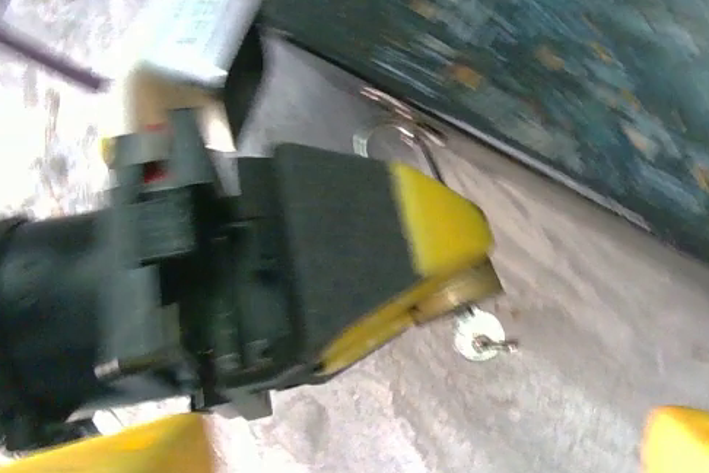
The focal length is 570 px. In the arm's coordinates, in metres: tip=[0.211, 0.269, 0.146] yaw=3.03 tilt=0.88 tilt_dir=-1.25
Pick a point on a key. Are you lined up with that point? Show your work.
Key: pixel (480, 342)
Spot straight below the gripper: (599, 426)
Offset right in the image ≈ -0.043 m
Offset up in the image ≈ 0.033 m
Image right, in the arm's axes = (cos(yaw), sin(yaw)) = (cos(3.03), sin(3.03)) = (-0.994, 0.111)
Image up, in the arm's axes = (-sin(yaw), cos(yaw)) = (-0.111, -0.994)
Move = offset right · image right + offset up · image up = -0.043 · (-0.994, 0.111) + 0.033 · (-0.111, -0.994) = (0.039, -0.038) m
Target = tip + move = (0.211, 0.269) + (0.039, -0.038) = (0.250, 0.231) m
Length of the move = √(0.039² + (-0.038)²) = 0.054 m
Lined up (within 0.02 m)? 0.054 ≥ 0.02, so no
